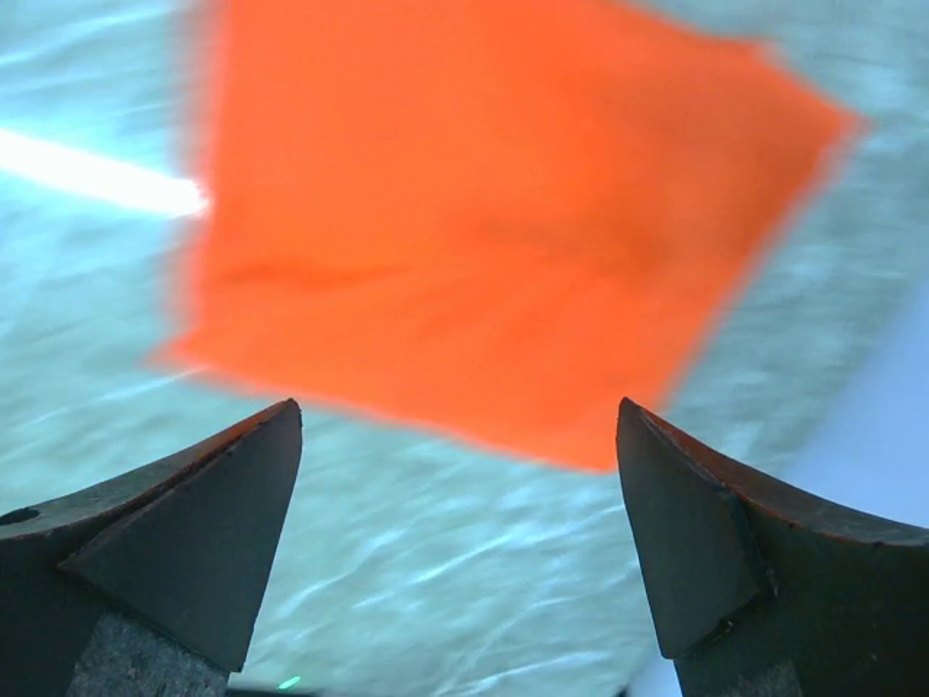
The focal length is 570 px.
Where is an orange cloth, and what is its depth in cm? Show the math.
Location: (495, 211)
Opposite edges: (209, 138), (745, 274)
Size in pixels = √((745 - 209)² + (274 - 138)²) = 553 px
Actual size ≈ 25.2 cm
Depth = focal length · actual size / size in pixels = 570 · 25.2 / 553 = 26.0 cm
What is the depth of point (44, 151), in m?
0.229
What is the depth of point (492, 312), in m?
0.281
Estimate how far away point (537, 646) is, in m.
0.418
